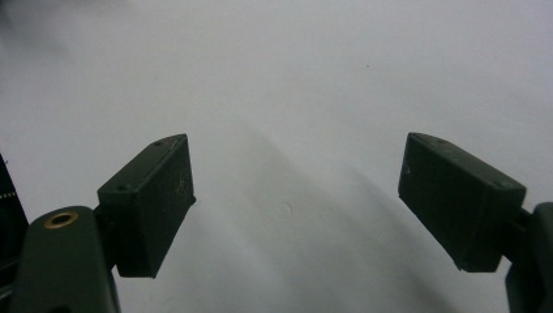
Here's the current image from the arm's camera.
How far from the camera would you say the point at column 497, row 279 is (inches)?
3.8 inches
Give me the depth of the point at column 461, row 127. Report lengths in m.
0.125 meters
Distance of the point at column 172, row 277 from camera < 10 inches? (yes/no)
yes
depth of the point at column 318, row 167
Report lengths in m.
0.131 meters
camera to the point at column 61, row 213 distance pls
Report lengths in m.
0.068 meters
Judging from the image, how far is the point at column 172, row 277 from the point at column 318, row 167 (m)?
0.080 meters
